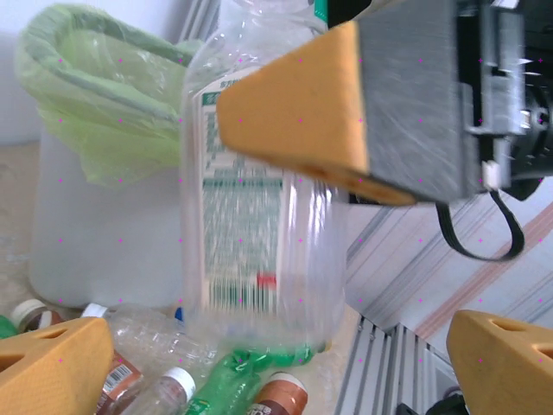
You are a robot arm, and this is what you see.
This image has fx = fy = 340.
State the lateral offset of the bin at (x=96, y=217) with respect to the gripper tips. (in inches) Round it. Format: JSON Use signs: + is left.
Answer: {"left_in": 7}
